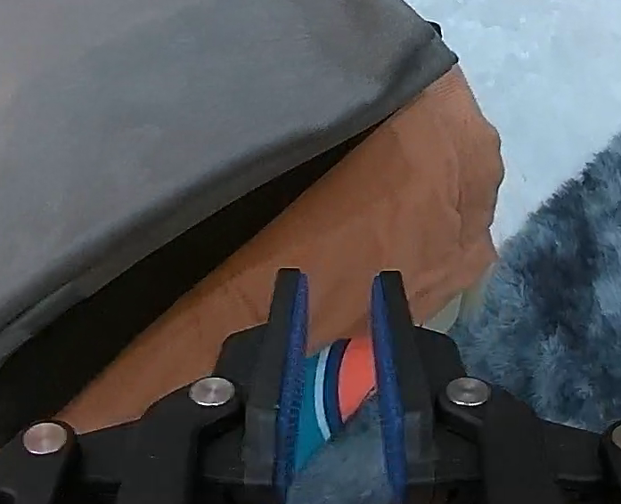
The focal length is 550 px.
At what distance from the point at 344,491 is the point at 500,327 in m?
0.298

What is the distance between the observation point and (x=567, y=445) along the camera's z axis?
0.076 m

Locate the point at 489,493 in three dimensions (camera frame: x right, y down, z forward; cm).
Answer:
(2.2, 3.1, 6.5)

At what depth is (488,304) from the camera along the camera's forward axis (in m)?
0.752

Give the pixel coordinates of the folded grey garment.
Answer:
(130, 89)

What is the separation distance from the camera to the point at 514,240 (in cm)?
77.8

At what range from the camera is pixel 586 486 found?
0.070m

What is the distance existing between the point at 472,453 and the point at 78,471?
0.183ft

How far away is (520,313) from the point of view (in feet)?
2.407

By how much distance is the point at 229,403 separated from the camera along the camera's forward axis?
84mm

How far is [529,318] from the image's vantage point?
0.729 meters

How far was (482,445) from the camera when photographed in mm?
74

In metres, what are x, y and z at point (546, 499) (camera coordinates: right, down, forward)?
(0.028, 0.032, 0.062)
